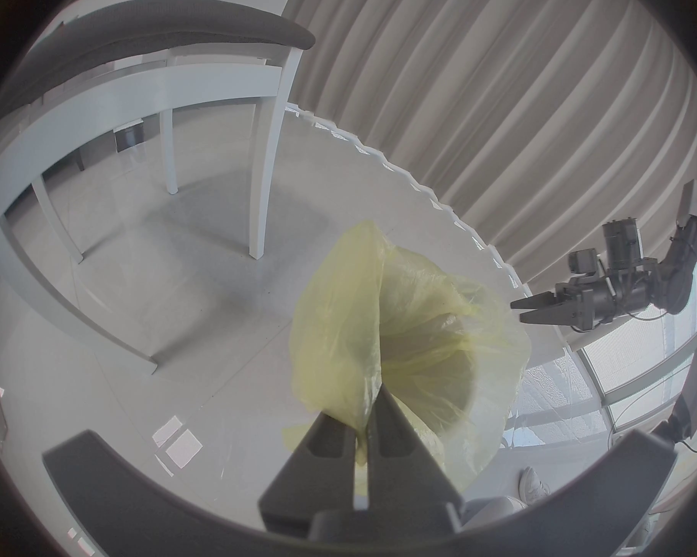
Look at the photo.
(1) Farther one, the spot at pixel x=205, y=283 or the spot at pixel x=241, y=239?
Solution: spot at pixel x=241, y=239
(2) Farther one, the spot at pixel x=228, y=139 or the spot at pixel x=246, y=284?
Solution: spot at pixel x=228, y=139
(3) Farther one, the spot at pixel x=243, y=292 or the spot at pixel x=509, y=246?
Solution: spot at pixel x=509, y=246
